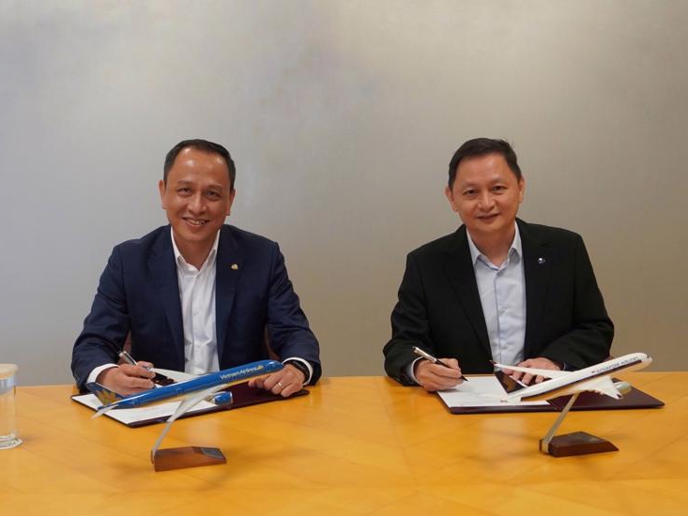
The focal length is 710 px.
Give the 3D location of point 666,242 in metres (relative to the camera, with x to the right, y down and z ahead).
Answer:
(2.26, -0.11, 4.97)

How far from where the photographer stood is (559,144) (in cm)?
489

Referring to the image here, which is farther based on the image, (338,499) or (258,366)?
(258,366)

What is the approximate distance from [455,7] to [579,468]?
12.2ft

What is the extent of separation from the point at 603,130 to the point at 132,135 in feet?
10.5

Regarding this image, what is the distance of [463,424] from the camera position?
85.3 inches

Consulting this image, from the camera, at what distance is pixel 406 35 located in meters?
4.77

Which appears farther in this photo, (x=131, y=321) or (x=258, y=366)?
(x=131, y=321)

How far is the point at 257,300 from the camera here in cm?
314

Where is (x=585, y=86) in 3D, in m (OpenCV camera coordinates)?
(1.65, -1.17, 4.86)

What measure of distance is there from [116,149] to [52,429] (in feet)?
9.62

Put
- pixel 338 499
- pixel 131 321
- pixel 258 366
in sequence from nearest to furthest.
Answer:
pixel 338 499
pixel 258 366
pixel 131 321

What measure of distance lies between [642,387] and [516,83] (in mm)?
2824

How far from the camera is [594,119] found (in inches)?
192

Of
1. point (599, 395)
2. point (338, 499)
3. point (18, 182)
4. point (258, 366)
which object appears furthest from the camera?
point (18, 182)

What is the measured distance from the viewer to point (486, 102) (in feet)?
15.9

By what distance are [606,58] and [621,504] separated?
155 inches

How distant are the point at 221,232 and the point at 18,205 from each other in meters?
2.20

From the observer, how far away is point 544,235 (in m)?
3.21

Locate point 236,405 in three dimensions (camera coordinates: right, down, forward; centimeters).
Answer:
(-36, 49, 236)

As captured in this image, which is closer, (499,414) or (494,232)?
(499,414)

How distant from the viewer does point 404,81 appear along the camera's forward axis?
481 cm

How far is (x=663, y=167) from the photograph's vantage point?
16.1ft
